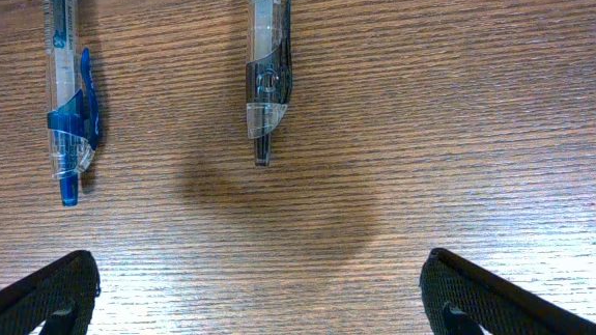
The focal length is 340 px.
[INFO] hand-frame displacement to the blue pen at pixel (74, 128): 65 mm left, then 28 mm up, then 36 mm forward.
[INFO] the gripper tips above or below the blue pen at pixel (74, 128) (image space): Below.
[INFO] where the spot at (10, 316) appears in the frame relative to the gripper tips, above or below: Below.
